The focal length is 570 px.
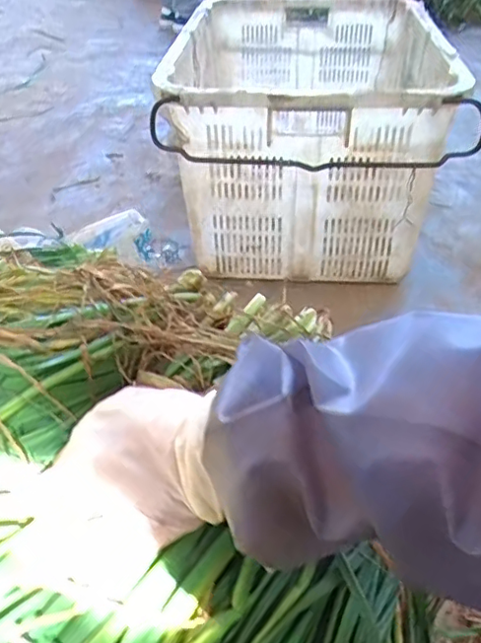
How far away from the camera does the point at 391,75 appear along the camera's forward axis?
47.02 inches

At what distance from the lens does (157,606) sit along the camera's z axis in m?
0.288

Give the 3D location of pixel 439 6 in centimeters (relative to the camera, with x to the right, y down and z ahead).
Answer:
(73.2, -116.0, 211.4)

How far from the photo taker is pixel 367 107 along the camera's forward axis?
0.784m

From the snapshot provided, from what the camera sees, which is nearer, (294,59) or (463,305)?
(463,305)

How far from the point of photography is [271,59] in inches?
51.78

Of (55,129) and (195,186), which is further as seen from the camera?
(55,129)

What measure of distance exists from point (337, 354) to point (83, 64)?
6.721 feet

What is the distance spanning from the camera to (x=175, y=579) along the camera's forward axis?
303 mm

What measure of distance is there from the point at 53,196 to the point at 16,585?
3.815 feet

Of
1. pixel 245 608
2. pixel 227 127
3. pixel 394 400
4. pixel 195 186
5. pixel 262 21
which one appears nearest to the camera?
pixel 394 400

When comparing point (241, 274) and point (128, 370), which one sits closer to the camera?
point (128, 370)

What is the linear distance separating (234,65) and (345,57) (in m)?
0.251

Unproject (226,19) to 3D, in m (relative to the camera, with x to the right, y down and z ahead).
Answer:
(-0.031, -0.655, 1.249)

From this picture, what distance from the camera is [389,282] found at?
1024mm

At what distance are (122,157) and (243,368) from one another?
128.7 cm

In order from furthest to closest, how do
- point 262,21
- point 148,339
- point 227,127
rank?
point 262,21 > point 227,127 > point 148,339

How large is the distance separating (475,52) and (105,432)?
247.7 cm

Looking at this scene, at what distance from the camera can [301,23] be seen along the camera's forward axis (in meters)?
1.245

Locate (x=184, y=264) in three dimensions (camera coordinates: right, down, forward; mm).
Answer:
(-100, -102, 1034)

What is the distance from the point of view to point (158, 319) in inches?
15.95

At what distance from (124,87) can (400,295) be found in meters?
1.214

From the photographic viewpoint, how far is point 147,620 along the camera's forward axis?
28.4cm
